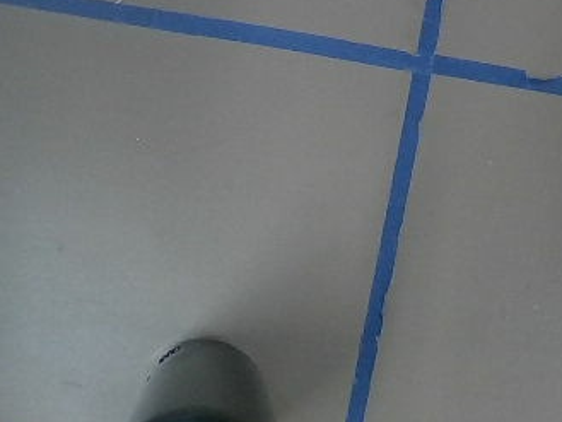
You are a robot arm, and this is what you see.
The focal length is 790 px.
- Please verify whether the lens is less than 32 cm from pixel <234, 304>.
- no
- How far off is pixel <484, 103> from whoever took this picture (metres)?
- approximately 0.432 m
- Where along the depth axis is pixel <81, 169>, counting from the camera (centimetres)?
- approximately 41.9 cm
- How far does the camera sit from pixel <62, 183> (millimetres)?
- approximately 418 mm
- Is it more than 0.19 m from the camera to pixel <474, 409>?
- yes
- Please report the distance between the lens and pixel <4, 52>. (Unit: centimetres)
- approximately 41.3 cm
